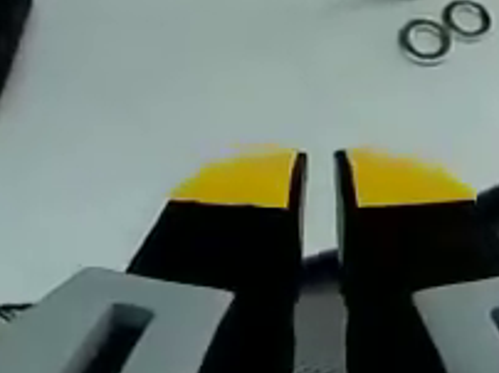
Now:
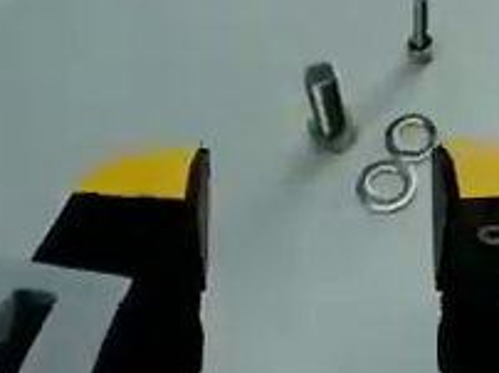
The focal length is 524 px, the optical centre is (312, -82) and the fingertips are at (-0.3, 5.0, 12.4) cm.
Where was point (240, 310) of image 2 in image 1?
[247, 74]
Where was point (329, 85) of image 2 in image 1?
out of view
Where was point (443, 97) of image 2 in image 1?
out of view
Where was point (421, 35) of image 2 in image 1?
out of view
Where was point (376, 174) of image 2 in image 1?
[422, 29]
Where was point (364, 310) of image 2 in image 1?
[361, 122]
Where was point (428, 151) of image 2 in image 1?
[471, 39]
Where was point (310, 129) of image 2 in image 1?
out of view
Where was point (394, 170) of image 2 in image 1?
[439, 33]
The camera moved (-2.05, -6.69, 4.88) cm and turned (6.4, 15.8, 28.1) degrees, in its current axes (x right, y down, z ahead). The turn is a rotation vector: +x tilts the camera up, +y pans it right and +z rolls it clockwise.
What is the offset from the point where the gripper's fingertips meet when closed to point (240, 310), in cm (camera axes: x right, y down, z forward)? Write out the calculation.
In image 1: (247, 74)
Lens distortion: too large to triangulate
Depth by eye ~ 23.1 cm
Right of the camera ~ -4.0 cm
Down from the camera ~ 22.0 cm
From the fingertips = (right, down, depth) - fingertips = (-4.0, 22.0, 23.1) - (-0.3, 5.0, 12.4) = (-3.7, 17.0, 10.7) cm
Would closing now pinch that exact spot? no
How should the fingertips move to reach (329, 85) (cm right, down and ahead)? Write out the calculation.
In image 1: out of view, so can't triangulate
Depth by eye ~ 28.7 cm
Right of the camera ~ 1.0 cm
Down from the camera ~ 9.5 cm
From the fingertips = (right, down, depth) - fingertips = (1.0, 9.5, 28.7) - (-0.3, 5.0, 12.4) = (1.3, 4.5, 16.3) cm
Would closing now pinch that exact spot? no
